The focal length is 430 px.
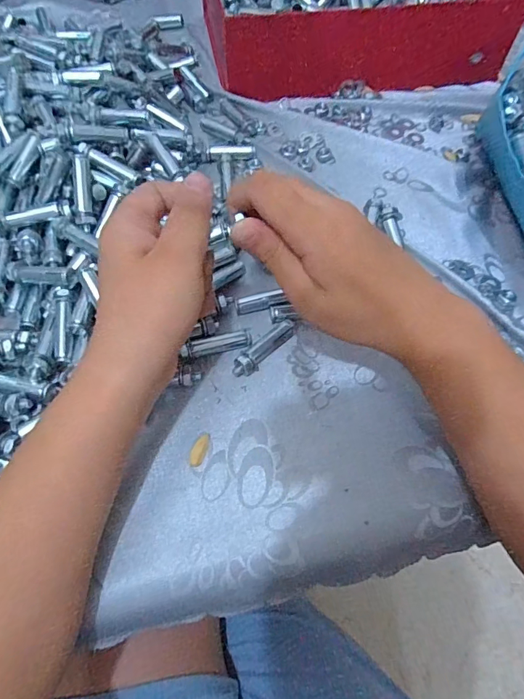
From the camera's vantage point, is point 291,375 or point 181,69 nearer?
point 291,375

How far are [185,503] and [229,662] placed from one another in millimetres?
247

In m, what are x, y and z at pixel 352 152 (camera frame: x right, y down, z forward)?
(0.085, -0.185, 0.400)

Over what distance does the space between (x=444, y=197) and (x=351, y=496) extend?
0.276m

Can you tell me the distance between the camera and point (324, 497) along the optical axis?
259 millimetres

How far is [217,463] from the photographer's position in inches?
10.38

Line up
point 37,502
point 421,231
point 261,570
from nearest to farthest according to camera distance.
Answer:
point 37,502
point 261,570
point 421,231

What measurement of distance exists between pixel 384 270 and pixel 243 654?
0.380 meters

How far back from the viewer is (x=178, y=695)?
0.330m

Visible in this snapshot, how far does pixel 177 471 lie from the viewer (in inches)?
10.27

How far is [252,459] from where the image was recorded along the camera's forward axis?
0.874 ft

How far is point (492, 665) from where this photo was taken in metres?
0.852

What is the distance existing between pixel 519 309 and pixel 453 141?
19.8 centimetres

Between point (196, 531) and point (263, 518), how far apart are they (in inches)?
1.56

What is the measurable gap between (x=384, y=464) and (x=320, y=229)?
0.154 metres

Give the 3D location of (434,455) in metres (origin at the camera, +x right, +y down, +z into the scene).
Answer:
(0.111, 0.068, 0.273)

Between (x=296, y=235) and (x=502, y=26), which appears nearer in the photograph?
(x=296, y=235)

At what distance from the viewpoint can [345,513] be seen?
25.6cm

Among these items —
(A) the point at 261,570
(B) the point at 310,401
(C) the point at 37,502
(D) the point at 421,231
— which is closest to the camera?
(C) the point at 37,502

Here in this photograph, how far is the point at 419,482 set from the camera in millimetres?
264

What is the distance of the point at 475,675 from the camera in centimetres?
84.9

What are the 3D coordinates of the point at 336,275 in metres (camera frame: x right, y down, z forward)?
(0.036, -0.036, 0.207)

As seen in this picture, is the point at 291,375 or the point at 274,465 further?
the point at 291,375
